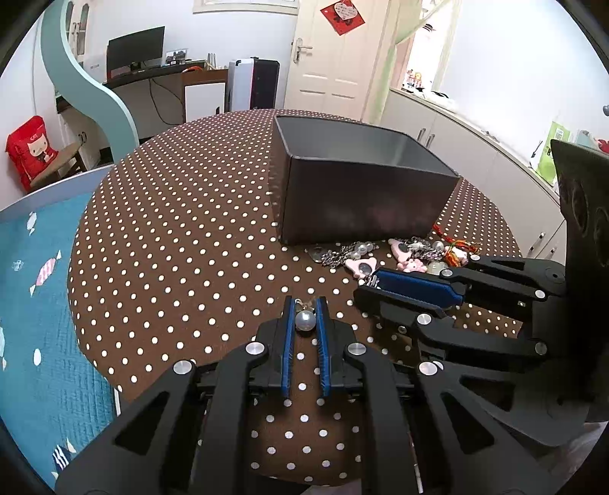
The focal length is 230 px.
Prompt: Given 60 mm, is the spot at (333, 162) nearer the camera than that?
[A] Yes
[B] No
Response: B

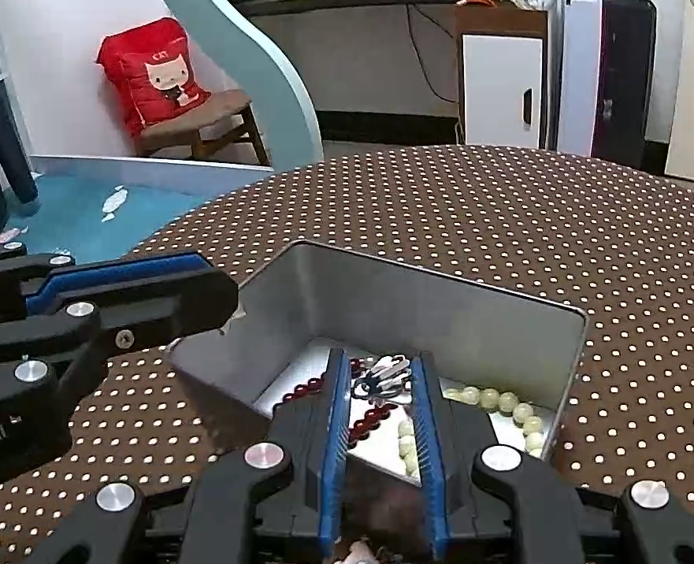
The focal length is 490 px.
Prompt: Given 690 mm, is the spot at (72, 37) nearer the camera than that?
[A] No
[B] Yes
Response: A

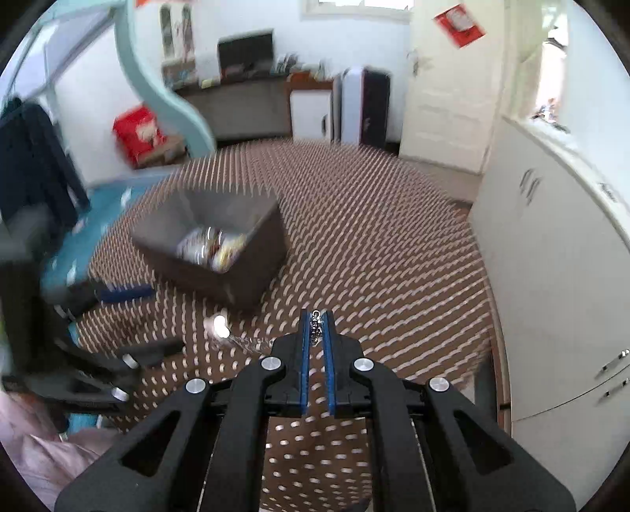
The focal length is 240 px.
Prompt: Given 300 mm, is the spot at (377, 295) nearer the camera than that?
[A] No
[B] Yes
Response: B

